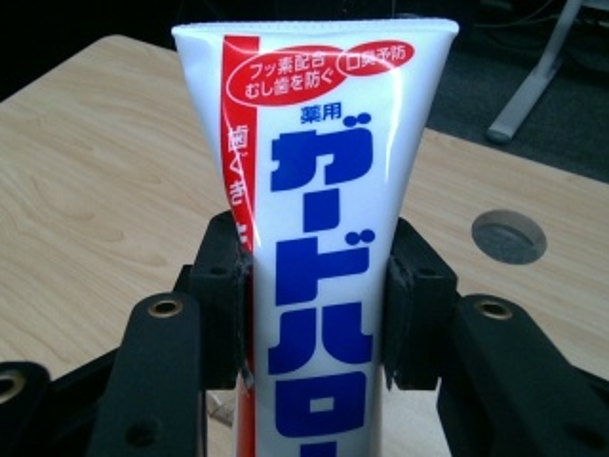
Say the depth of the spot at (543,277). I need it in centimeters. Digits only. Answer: 28.9
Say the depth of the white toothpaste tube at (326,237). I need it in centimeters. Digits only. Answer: 8.2
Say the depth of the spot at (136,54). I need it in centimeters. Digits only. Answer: 50.5
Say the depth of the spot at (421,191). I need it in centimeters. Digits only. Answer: 34.0
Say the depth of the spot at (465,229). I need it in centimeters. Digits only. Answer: 31.6
